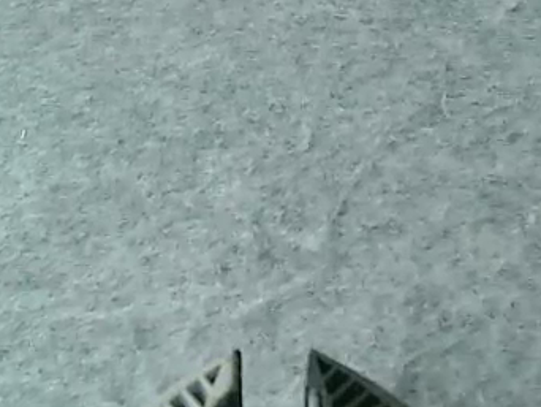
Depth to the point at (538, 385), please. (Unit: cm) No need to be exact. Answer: About 21 cm
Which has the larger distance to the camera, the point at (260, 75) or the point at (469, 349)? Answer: The point at (260, 75)
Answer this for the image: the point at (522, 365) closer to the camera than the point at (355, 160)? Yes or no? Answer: Yes
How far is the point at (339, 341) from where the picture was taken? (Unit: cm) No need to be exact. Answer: About 23 cm
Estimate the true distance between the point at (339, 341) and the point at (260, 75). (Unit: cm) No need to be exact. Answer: About 15 cm
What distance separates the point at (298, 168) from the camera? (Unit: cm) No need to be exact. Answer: About 29 cm
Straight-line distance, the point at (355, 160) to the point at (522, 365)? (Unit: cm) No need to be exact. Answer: About 11 cm
